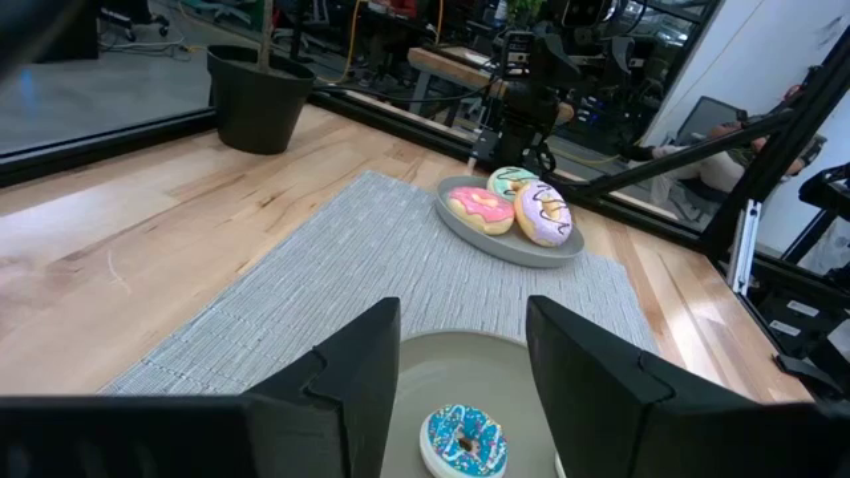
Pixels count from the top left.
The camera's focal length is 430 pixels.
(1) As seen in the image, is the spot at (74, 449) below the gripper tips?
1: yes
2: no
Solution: 1
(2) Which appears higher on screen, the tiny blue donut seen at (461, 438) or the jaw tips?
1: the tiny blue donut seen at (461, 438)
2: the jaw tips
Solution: 2
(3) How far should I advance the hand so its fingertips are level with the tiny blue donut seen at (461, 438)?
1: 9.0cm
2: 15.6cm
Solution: 1
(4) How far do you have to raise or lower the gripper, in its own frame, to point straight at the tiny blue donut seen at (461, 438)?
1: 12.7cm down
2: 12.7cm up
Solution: 1
